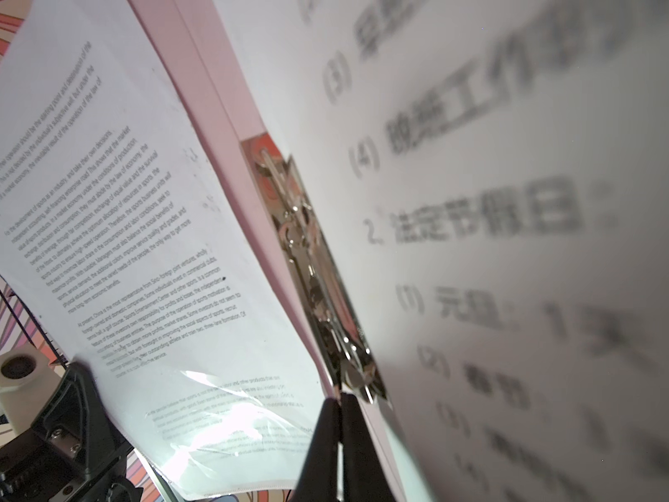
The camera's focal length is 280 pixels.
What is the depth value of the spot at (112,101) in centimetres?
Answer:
approximately 12.7 centimeters
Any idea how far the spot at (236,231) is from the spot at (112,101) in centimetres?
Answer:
approximately 7.9 centimeters
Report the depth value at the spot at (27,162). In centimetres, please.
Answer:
approximately 15.6 centimeters
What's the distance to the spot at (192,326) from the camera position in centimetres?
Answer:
approximately 16.0 centimeters
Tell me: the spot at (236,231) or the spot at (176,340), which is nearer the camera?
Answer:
the spot at (236,231)
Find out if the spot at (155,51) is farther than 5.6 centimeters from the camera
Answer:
yes
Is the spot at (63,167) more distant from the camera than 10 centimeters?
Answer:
yes
